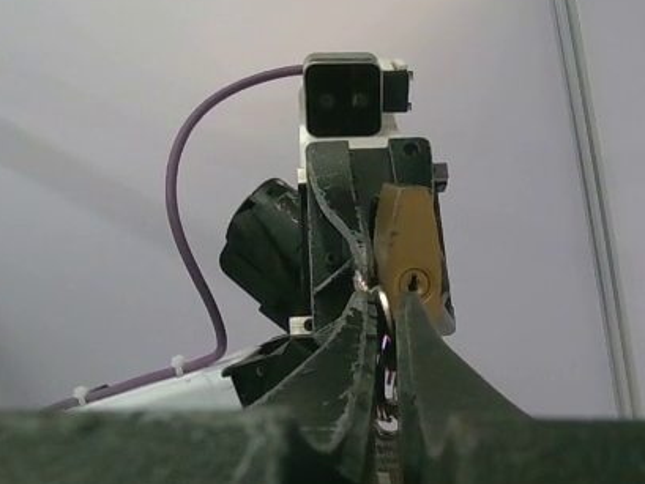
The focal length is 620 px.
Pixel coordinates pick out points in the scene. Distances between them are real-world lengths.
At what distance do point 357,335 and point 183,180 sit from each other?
742 millimetres

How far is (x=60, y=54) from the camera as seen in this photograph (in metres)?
0.79

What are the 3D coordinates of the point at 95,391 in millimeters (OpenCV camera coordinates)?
(-186, 124, 532)

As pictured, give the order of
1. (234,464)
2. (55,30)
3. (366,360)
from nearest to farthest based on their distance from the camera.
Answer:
(234,464), (366,360), (55,30)

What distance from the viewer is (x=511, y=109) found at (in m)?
0.93

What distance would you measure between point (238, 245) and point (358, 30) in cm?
57.0

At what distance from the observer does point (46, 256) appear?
797 mm

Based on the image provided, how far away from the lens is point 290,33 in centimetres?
84.8

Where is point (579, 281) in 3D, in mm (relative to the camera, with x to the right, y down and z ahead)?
(425, 65, 973)

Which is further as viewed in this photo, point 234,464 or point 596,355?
point 596,355

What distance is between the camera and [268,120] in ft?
2.76

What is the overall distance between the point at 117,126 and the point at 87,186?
8.4cm

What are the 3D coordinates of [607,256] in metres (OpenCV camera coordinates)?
(0.469, 0.024, 0.962)

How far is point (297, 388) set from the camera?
0.292 ft

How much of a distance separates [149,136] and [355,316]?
0.74m

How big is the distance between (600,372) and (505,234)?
0.30 metres

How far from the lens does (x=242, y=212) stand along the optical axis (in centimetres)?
39.4

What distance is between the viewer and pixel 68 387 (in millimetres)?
808

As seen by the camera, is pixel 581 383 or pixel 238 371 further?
pixel 581 383

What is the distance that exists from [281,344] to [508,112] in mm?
656

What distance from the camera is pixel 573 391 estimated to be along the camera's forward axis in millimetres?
982

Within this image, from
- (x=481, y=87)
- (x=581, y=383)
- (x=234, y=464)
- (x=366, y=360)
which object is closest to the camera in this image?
(x=234, y=464)

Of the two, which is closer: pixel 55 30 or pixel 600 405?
pixel 55 30
